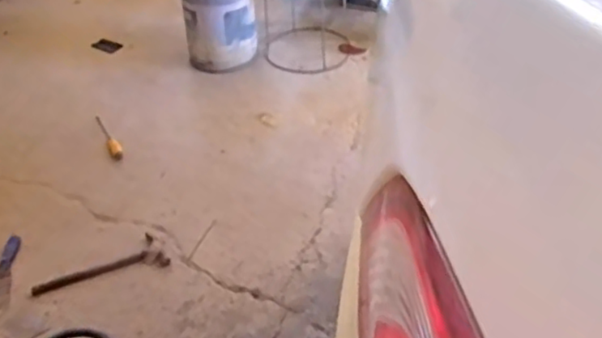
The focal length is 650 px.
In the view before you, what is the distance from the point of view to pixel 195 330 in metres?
1.51

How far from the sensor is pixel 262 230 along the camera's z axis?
1.75 m

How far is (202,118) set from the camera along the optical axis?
213.2 centimetres

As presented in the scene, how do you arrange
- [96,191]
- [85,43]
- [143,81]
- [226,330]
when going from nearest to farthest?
1. [226,330]
2. [96,191]
3. [143,81]
4. [85,43]

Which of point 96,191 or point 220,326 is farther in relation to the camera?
point 96,191

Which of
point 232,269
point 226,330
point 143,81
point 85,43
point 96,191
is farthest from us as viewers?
point 85,43

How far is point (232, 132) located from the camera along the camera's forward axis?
2.08 meters

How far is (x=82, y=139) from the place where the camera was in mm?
2096

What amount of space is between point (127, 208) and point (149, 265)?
25.0 cm

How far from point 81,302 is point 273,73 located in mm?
1108

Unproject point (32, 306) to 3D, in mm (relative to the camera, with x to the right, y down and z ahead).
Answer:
(-655, 325, 1593)

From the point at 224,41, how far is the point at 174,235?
874 millimetres

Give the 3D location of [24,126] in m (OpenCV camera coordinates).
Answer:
(-0.936, -0.148, 2.145)

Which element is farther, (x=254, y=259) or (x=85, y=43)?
(x=85, y=43)

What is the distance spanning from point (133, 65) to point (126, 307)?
114.0 cm

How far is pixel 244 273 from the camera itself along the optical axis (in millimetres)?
1654

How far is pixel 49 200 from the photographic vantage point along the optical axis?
74.21 inches

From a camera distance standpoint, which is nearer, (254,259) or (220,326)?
(220,326)

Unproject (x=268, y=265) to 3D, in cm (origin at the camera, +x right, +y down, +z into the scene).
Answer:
(-9.0, 23.5, 165.8)

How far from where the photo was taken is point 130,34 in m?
2.67

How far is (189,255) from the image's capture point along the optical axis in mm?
1710

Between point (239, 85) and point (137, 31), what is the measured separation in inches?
25.23

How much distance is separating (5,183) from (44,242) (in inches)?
12.36
